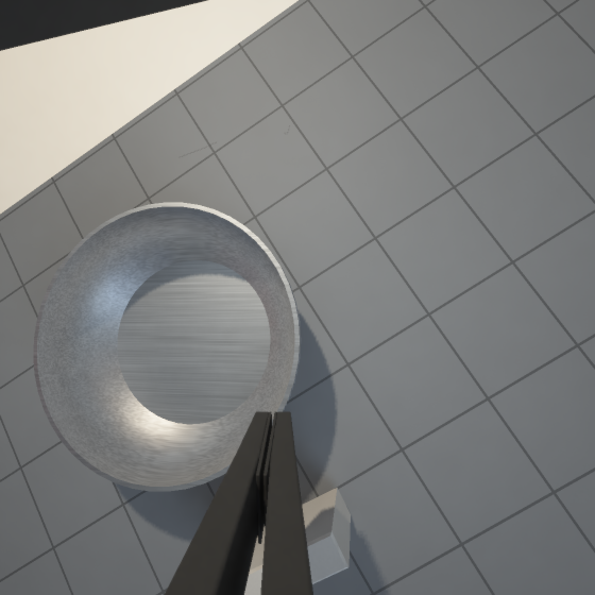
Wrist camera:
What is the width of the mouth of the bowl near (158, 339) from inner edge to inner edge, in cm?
11.3 cm
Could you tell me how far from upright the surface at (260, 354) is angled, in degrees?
90°
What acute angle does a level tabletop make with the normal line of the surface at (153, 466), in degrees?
22°
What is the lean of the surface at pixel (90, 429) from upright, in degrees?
20°
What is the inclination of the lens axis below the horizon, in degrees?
78°
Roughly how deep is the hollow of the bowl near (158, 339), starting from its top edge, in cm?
3.0 cm
